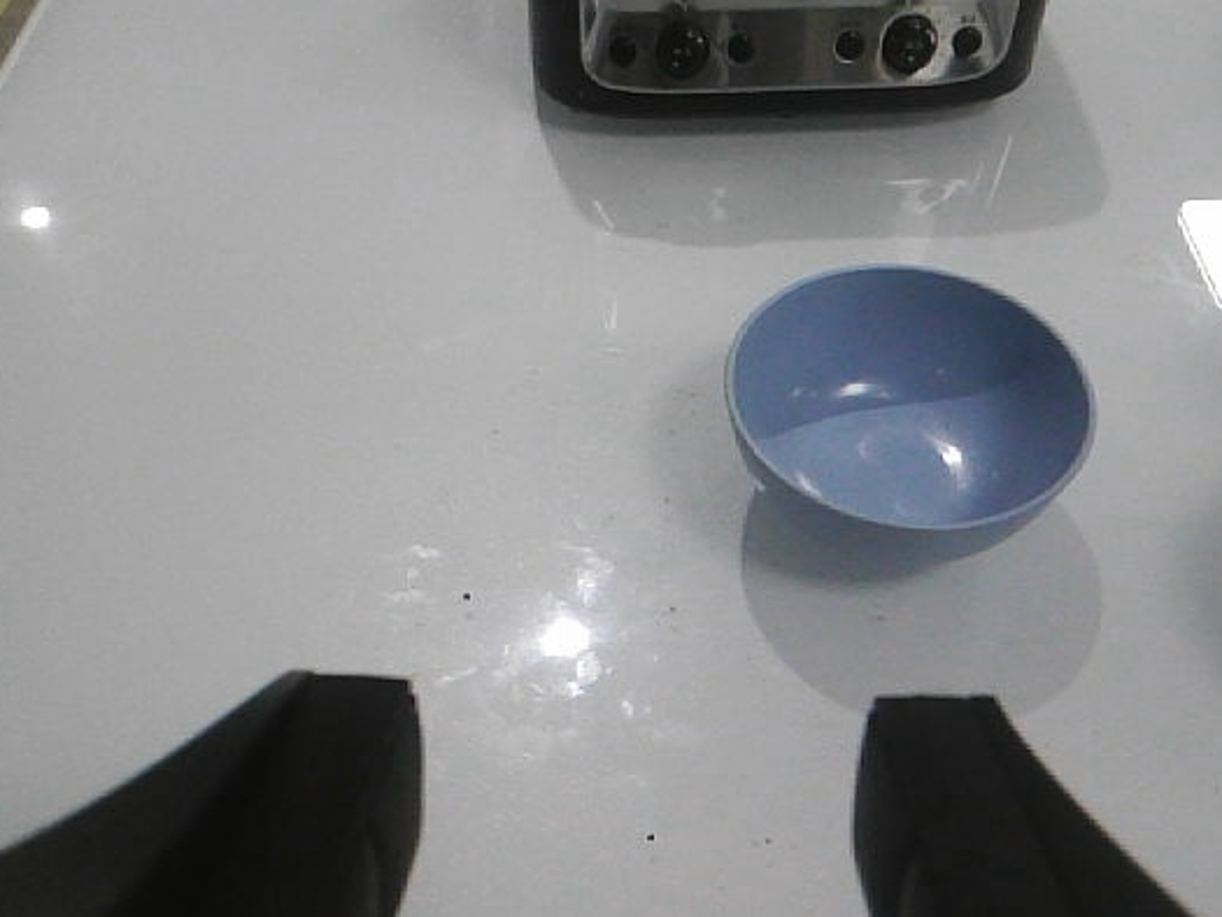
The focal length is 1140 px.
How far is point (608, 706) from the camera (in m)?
0.405
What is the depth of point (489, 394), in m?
0.500
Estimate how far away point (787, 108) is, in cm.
60.7
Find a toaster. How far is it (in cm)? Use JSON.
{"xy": [615, 52], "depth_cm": 58.3}
